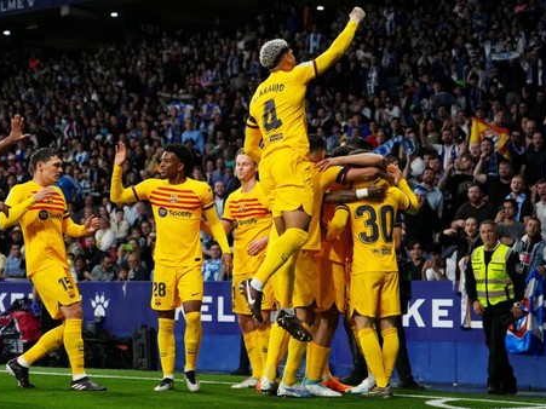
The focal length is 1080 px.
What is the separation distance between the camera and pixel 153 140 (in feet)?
84.7

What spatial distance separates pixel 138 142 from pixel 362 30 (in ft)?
19.9

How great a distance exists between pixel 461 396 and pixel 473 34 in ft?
42.0

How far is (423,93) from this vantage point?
21.4 metres

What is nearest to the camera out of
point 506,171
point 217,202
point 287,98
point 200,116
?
point 287,98

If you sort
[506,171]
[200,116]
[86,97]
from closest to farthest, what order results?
1. [506,171]
2. [200,116]
3. [86,97]

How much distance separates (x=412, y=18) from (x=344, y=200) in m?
15.7

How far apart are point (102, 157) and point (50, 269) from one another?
15.3 metres

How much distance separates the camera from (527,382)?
46.4 ft

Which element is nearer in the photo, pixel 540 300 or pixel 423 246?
pixel 540 300

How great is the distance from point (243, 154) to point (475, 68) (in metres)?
10.4

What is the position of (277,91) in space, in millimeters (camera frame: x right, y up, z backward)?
(45, 1055, -10018)

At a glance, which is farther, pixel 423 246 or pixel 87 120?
pixel 87 120

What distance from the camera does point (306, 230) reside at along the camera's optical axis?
9890 mm

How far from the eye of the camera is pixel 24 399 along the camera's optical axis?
10.3 metres

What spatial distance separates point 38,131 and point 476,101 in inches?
587

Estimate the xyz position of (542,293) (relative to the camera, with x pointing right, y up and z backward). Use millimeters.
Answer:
(3501, -1154, -14013)

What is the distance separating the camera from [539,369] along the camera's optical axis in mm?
14083

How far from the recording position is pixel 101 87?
107 ft

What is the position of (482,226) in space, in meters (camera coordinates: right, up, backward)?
(2.54, -0.27, -13.10)

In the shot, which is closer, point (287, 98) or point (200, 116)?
point (287, 98)

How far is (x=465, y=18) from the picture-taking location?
23.7m

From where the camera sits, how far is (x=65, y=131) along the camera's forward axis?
1200 inches
